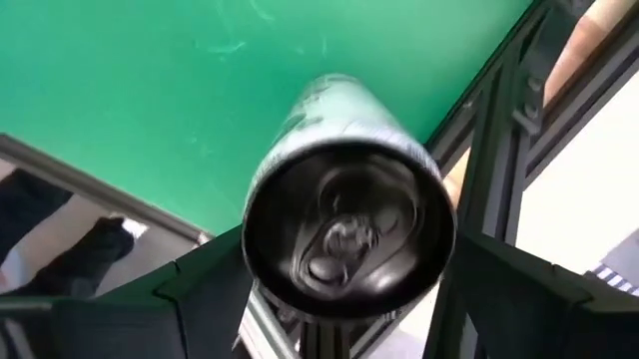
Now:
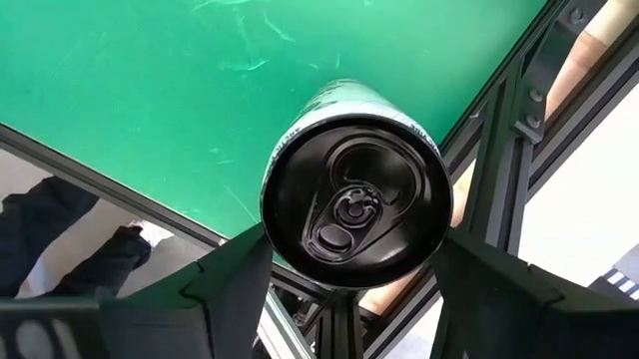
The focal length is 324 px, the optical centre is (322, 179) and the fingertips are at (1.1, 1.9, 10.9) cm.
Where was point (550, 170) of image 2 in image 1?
[550, 155]
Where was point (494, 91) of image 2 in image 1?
[489, 80]
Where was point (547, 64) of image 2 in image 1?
[546, 50]
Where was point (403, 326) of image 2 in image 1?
[388, 324]
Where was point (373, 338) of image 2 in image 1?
[358, 336]
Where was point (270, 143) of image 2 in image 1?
[254, 130]
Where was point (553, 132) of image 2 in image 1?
[552, 119]
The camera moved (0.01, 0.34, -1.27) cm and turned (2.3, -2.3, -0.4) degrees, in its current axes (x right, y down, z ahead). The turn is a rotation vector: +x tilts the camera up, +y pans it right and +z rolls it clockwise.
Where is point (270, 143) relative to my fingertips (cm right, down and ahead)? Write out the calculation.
Same point in image 1: (254, 130)
Lens distortion: small
Corrected for the turn = (254, 130) rotated by (-2.3, 2.3, 0.4) degrees = (268, 143)
Shift in x = 268 - 270 = -2 px, too small to triangulate
Depth by eye ≈ 24.0 cm
Right of the camera = (x - centre x) * depth / focal length = (270 - 322) * 24.0 / 324 = -3.9 cm
Down from the camera = (y - centre y) * depth / focal length = (143 - 179) * 24.0 / 324 = -2.7 cm
From the fingertips = (right, down, depth) - fingertips = (-3.9, -2.7, 24.0) - (1.1, 1.9, 10.9) = (-5.0, -4.6, 13.1) cm
If I closed now, would that point be between the fingertips? no
